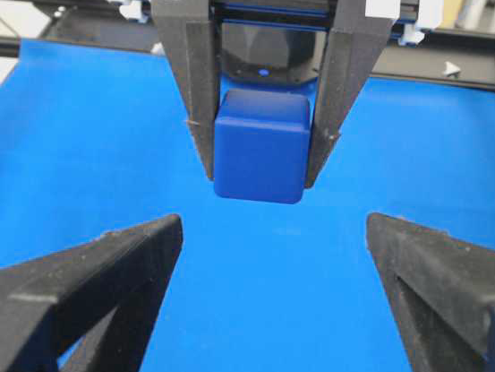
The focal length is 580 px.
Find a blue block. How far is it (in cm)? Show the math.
Pixel: (261, 126)
Opposite edges: (215, 142), (307, 150)
Size in the image = √((307 - 215)² + (150 - 142)²) = 92 px
Actual size ≈ 3.5 cm
Distance from the camera = focal length × actual size / size in the image = 580 × 3.5 / 92 = 22.1 cm
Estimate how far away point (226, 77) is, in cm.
72.9
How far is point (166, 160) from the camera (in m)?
0.61
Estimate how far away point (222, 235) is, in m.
0.54
